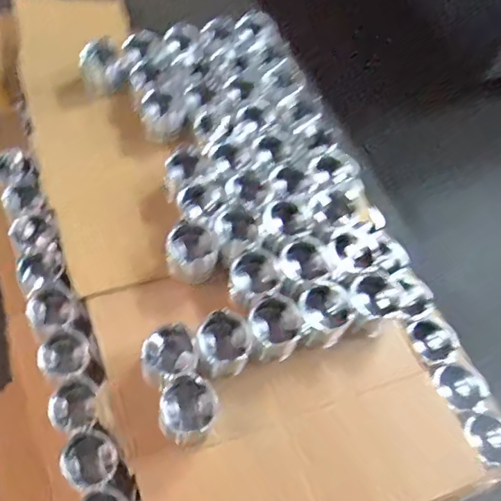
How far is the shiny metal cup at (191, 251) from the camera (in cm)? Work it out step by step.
Edge pixels: (191, 222), (191, 284)
Physical size ≈ 11.5 cm
Size in pixels = 284 - 222 = 62 px
Focal length ≈ 550 px
Distance from the camera = focal length × physical size / size in pixels = 550 × 11.5 / 62 = 102.0 cm
